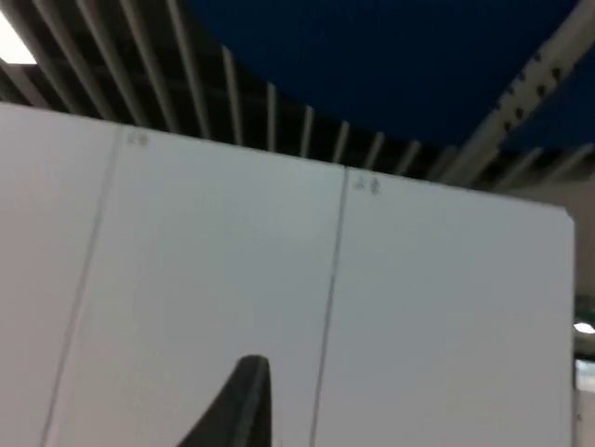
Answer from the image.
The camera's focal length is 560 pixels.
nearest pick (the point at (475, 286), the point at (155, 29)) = The point at (475, 286).
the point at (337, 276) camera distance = 30.3 inches.
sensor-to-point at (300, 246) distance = 30.8 inches.
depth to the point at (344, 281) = 30.3 inches.
